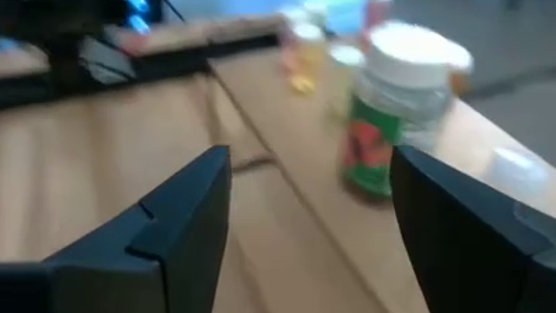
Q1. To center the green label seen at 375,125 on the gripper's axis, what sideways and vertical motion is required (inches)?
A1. Move 1.9 inches right and 2.3 inches down.

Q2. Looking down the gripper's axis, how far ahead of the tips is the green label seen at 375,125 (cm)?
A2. Around 15.1 centimetres forward.

